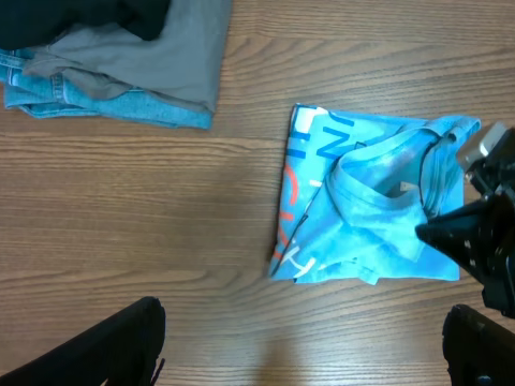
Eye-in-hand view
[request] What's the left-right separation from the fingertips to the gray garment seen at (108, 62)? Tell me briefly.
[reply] Probably 19.6 cm left.
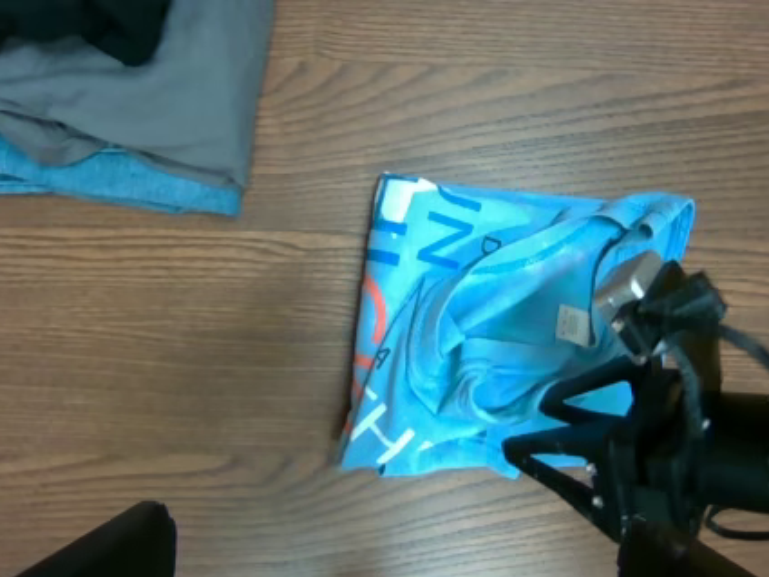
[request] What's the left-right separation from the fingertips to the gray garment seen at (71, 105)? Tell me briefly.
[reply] Probably 19.4 cm left.
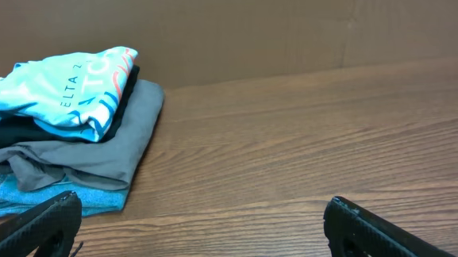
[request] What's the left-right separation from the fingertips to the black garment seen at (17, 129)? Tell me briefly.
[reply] Probably 23.3 cm left.
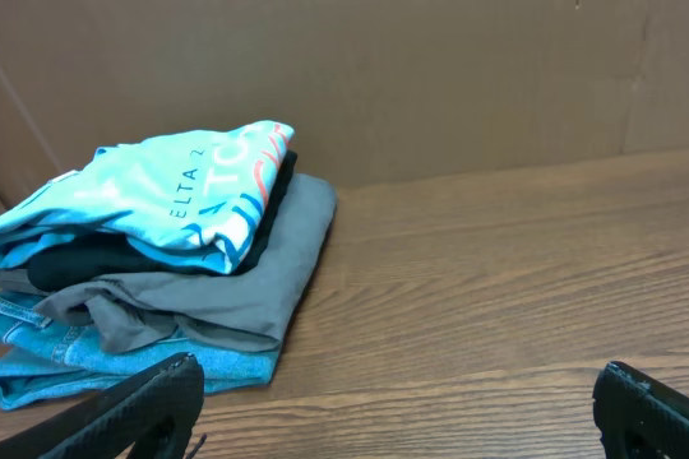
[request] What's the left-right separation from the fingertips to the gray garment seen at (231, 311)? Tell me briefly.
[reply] Probably 12.8 cm left.
